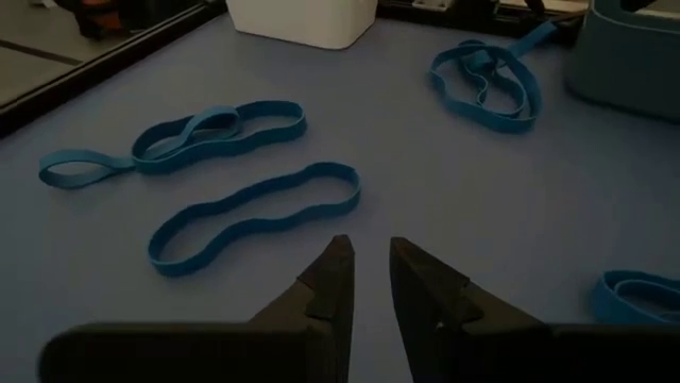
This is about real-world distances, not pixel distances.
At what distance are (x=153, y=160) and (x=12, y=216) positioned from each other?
0.104 metres

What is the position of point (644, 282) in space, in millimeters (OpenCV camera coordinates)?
(176, 51, 198)

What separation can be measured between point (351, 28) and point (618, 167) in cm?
32.5

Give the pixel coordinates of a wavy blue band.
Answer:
(255, 213)

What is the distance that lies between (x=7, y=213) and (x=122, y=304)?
138 mm

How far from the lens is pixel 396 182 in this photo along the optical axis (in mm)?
275

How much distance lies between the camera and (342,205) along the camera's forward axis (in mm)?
248

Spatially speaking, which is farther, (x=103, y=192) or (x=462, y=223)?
(x=103, y=192)

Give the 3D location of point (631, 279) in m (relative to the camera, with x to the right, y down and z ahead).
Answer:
(0.172, 0.050, 0.203)

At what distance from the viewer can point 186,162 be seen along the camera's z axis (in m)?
0.287

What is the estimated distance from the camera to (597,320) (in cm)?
19.5

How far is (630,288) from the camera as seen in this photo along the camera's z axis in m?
0.201

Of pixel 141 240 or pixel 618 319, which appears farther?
pixel 141 240

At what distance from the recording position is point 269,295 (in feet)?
0.687

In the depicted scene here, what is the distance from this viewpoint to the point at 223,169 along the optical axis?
0.940 feet

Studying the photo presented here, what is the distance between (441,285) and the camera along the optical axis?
73 millimetres

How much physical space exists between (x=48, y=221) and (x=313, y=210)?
195 mm

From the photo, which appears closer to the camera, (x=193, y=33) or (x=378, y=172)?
(x=378, y=172)
